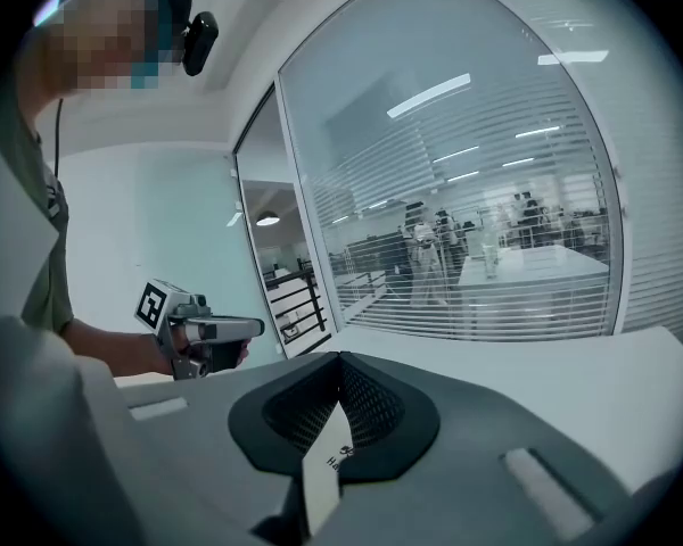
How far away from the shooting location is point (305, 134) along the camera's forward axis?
26.44 inches

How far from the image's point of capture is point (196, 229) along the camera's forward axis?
3.623 ft

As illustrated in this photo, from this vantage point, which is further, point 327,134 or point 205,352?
point 327,134

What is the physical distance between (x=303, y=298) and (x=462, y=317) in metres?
2.139

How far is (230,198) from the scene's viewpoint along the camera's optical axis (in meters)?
1.283

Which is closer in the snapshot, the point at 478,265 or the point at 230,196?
the point at 478,265

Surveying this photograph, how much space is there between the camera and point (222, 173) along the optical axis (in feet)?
3.996

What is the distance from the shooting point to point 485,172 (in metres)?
0.316

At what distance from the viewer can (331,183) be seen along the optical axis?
655 mm

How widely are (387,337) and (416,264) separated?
293 millimetres

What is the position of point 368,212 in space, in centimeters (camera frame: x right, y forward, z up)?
(9.5, 58.8, 21.7)

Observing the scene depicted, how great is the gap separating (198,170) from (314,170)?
1232 millimetres

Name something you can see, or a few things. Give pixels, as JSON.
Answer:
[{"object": "bag", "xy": [326, 468]}]

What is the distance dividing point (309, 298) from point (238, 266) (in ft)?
3.844

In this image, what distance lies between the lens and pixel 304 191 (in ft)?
2.406

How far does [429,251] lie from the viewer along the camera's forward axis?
48.0 centimetres

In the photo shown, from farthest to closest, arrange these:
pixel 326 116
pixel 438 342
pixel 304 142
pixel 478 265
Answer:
pixel 304 142, pixel 326 116, pixel 438 342, pixel 478 265

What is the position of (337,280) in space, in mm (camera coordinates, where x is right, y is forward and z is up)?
(-18, 776, -33)
